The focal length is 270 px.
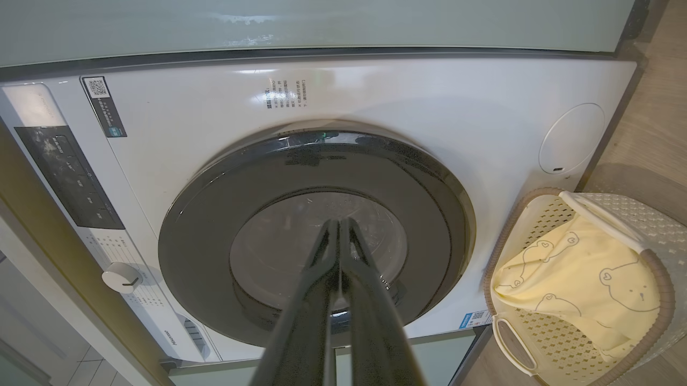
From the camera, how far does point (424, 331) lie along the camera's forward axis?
600 mm

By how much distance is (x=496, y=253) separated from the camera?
1.539ft

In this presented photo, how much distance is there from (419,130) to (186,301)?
17.09 inches

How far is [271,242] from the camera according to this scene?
0.419 metres

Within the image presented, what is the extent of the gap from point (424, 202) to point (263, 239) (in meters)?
0.252

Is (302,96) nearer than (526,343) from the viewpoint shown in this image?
Yes

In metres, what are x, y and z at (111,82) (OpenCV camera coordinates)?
(-0.235, -0.115, 0.255)

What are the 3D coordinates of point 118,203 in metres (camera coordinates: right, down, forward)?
(-0.287, 0.013, 0.325)

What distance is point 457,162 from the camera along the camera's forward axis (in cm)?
36.3

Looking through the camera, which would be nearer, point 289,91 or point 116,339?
point 289,91

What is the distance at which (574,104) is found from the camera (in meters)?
0.343

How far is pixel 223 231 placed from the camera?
0.358 meters

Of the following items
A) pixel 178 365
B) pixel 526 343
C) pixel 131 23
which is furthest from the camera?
pixel 178 365

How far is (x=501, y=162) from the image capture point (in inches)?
14.70

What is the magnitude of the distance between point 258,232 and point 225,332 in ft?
0.696

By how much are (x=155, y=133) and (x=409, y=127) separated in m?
0.297

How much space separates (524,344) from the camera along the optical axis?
43.3 cm

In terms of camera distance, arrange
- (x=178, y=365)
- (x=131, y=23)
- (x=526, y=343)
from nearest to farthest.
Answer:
(x=131, y=23) < (x=526, y=343) < (x=178, y=365)

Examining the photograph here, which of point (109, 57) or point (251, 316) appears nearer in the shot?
point (109, 57)

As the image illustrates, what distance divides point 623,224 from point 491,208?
0.162 metres

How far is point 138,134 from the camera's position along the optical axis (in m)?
0.284

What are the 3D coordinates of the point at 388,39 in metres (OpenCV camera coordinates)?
(0.051, -0.164, 0.270)

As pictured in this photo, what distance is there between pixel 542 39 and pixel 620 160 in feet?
0.816
